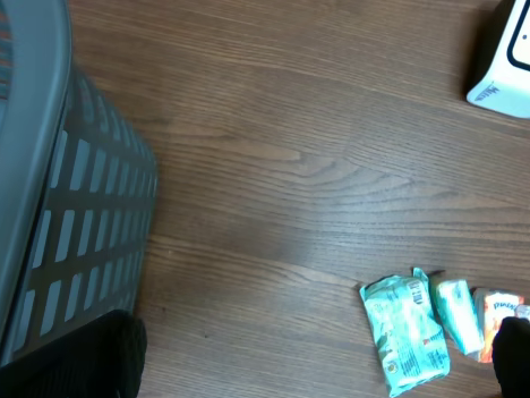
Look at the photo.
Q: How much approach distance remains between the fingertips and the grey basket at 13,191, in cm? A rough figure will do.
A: 4 cm.
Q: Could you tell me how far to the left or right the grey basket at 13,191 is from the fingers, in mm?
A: Left 99 mm.
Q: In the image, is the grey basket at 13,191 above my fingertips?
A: Yes.
